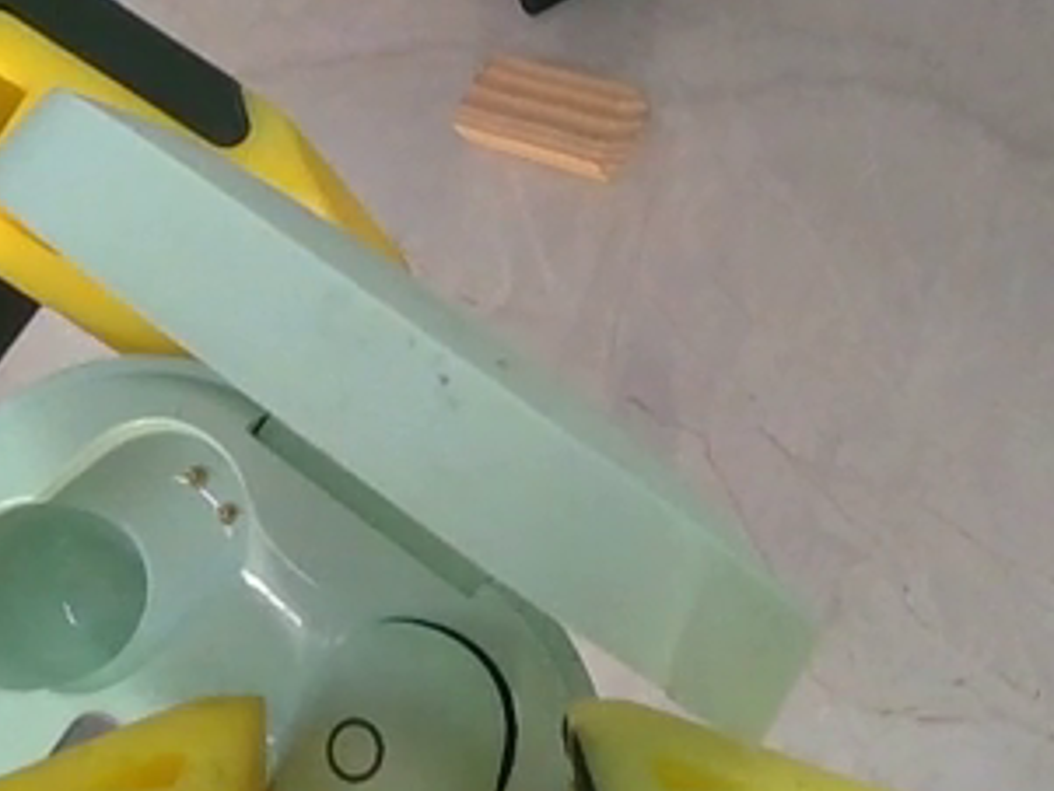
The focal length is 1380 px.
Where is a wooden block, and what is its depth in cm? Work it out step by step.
Location: (558, 117)
Opposite edges: (538, 164), (564, 69)
Size in the image = √((564 - 538)² + (164 - 69)²) = 98 px
Physical size ≈ 3.3 cm
Distance from the camera = focal length · physical size / size in the image = 1380 · 3.3 / 98 = 46.5 cm
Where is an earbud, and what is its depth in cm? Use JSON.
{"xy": [400, 747], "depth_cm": 9.5}
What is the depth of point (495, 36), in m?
0.492
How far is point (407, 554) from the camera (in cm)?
10.4
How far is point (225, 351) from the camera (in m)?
0.092
